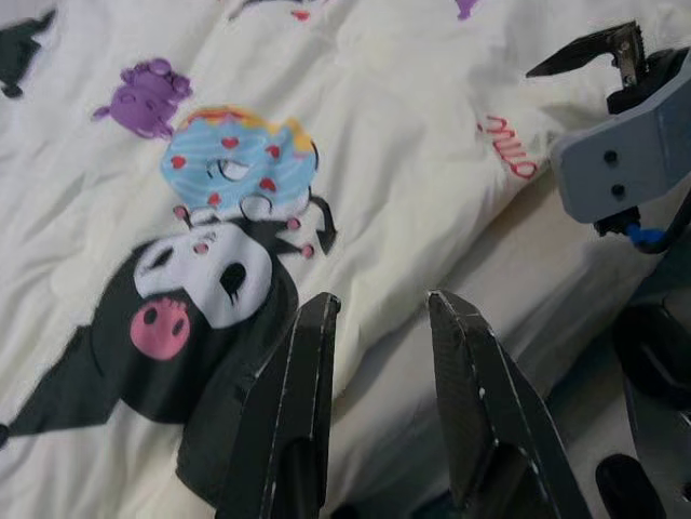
**Can you tell how much farther the camera is from the spot at pixel (11, 35) than from the pink nose at (160, 330)? Use inches. Digits only.**
9.7

**what is distance of the spot at pixel (225, 298) to the camera
Use inches. Digits only.**
11.6

**Which is the closer of the two, the spot at pixel (488, 268) or the spot at pixel (26, 107)?**
spot at pixel (488, 268)

**From the camera, how far is the spot at pixel (125, 278)? Use inches. Digits only.**
11.9

**What's the additional depth of the spot at pixel (203, 74) compared with the spot at pixel (383, 247)? Use inches. Digits only.**
5.8

**Roughly how far is the pink nose at (160, 330) from the spot at pixel (11, 35) in the actual scene? Use inches. Digits only.**
19.3

